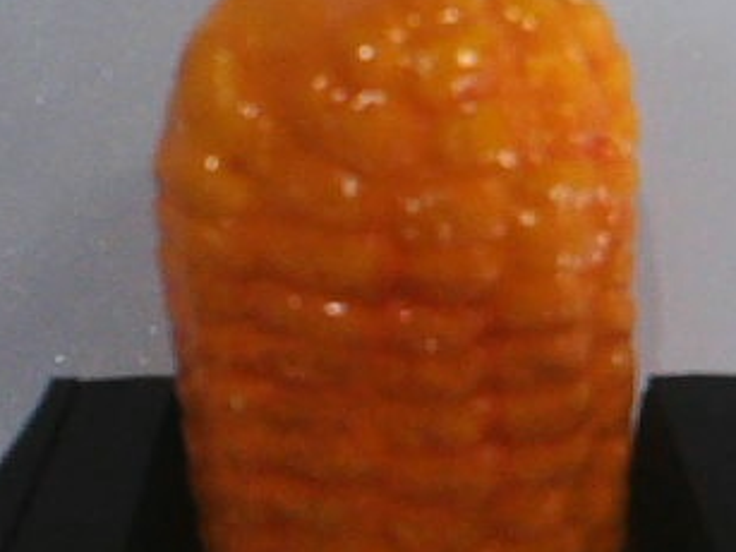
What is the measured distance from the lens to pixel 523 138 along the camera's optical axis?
94 mm

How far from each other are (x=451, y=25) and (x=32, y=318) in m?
0.075

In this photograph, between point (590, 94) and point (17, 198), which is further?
point (17, 198)

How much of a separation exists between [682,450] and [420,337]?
0.025m

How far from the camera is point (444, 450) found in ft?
0.320

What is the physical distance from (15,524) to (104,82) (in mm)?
63

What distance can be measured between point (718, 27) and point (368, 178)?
0.216 feet

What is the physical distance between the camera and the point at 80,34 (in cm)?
13.9

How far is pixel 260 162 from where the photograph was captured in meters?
0.094

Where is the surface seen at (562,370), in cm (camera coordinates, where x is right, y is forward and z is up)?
(1.6, 9.8, -0.8)

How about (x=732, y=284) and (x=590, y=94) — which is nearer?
(x=590, y=94)

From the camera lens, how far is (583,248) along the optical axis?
0.096 m

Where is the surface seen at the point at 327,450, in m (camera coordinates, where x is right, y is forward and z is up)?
(-0.003, 0.097, -0.014)

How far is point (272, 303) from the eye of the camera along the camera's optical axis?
0.314 feet

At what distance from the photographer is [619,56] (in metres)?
0.105

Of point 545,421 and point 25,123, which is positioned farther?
point 25,123

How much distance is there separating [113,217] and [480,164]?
64 mm

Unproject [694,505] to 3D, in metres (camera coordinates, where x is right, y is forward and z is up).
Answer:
(0.026, 0.096, -0.018)

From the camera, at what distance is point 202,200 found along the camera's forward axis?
9.6 centimetres

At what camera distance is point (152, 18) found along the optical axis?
0.454 feet

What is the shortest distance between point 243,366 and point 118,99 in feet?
0.180
